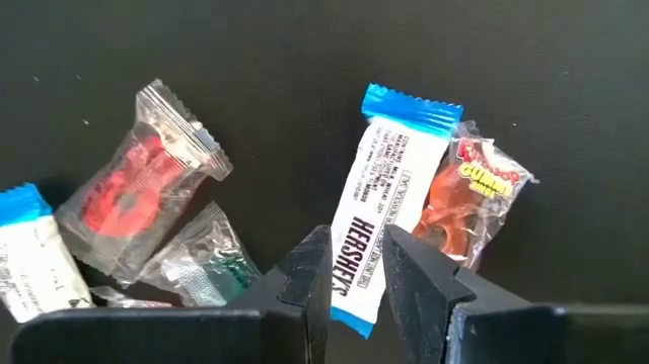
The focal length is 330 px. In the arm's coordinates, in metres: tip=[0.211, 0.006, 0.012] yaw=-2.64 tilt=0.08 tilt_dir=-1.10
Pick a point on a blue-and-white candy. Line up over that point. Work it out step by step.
Blue-and-white candy: at (377, 218)
Where the gripper would land: (362, 231)
Offset right in the image ≈ 0.005 m
Offset up in the image ≈ 0.005 m
Image right, in the arm's axes = (cos(yaw), sin(yaw)) = (cos(-2.64), sin(-2.64)) = (-0.877, -0.481)
Image up, in the arm's axes = (-sin(yaw), cos(yaw)) = (0.481, -0.877)
Move = offset right × image right + offset up × image up = 0.005 × (-0.877, -0.481) + 0.005 × (0.481, -0.877) = (-0.002, -0.007) m
Target = tip + move = (0.211, 0.006) + (-0.002, -0.007) = (0.209, -0.001) m
Length of the move = √((-0.002)² + (-0.007)²) = 0.007 m
Lined up to begin with (within 0.02 m)? 0.007 < 0.02, so yes
